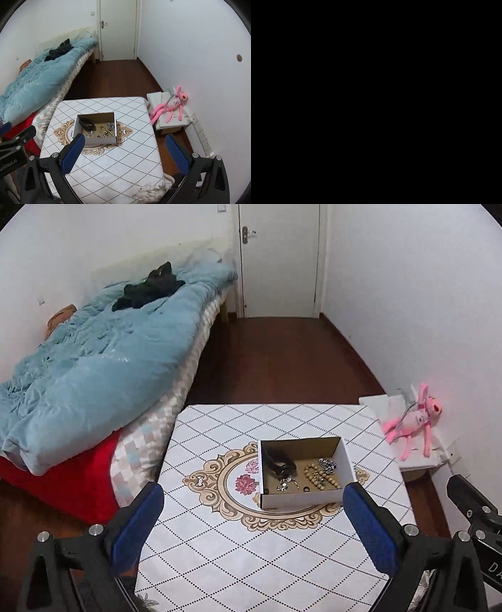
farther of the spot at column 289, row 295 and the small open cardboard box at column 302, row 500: spot at column 289, row 295
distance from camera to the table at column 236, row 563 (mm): 316
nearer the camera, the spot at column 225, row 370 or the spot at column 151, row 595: spot at column 151, row 595
